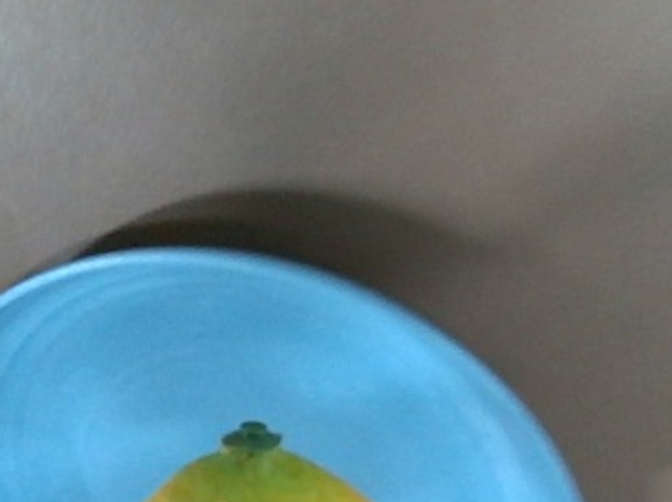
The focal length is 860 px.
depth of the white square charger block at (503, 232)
No white square charger block in this image
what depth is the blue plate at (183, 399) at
24.8 cm
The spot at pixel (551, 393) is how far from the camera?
23.0 cm
